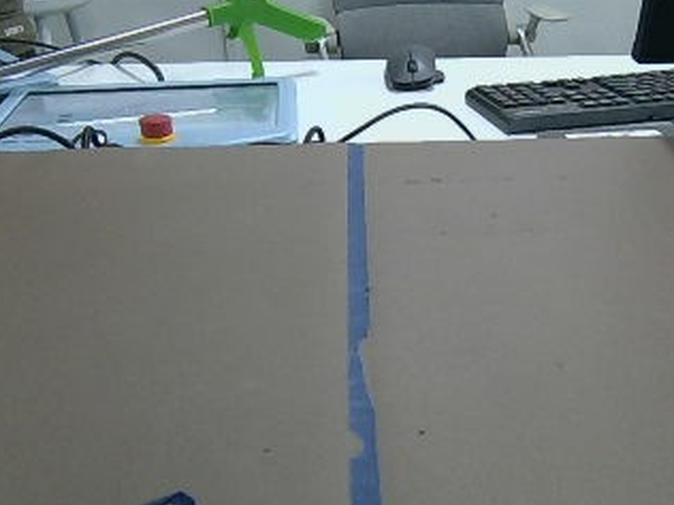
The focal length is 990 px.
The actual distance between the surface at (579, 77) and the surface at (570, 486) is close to 975 mm.
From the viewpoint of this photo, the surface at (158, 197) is 584 mm away.
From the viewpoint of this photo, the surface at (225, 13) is 1168 mm away.
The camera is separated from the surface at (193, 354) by 413 mm.
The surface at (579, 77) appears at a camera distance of 1219 mm.
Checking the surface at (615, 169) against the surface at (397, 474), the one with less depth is the surface at (397, 474).
